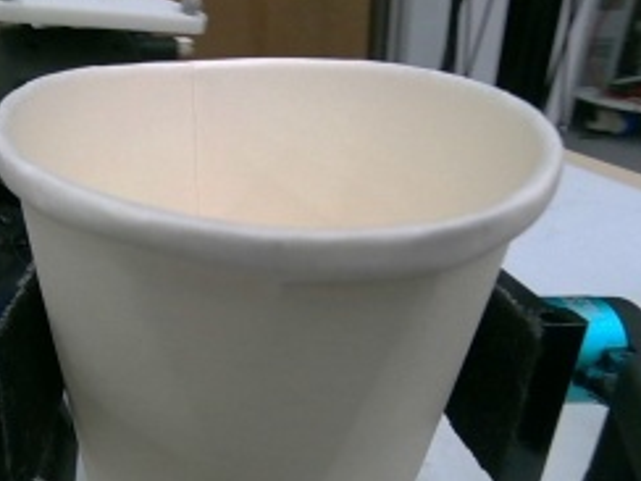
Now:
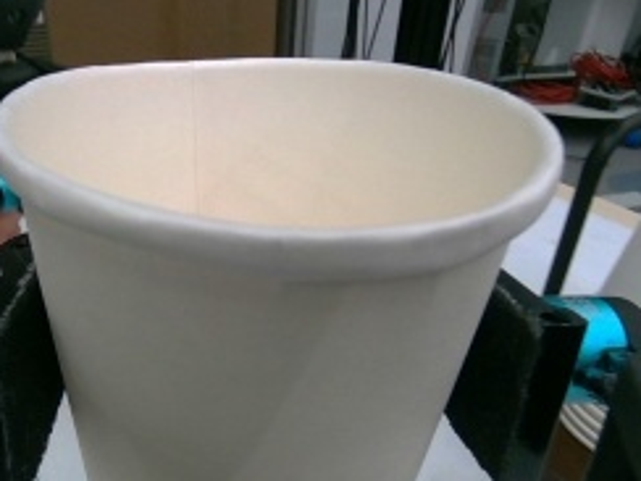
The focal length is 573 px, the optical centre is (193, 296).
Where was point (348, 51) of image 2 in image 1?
[448, 60]
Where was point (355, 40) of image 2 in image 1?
[456, 45]
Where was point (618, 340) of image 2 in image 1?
on the gripper
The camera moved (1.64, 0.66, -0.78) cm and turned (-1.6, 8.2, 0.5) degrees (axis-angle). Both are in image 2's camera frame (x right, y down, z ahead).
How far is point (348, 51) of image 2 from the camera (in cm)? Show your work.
Match in image 1: (448, 60)
Lens distortion: small
With the camera's turn undone = (448, 60) rotated by (1.6, -8.2, -0.5) degrees = (355, 52)
Disparity in x = 355 − 348 = 7 px, too small to triangulate
Depth ≈ 125.8 cm
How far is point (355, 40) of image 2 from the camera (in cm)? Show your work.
Match in image 1: (456, 45)
Lens distortion: small
With the camera's turn undone = (456, 45) rotated by (1.6, -8.2, -0.5) degrees = (363, 38)
Disparity in x = 363 − 355 = 8 px, too small to triangulate
Depth ≈ 124.6 cm
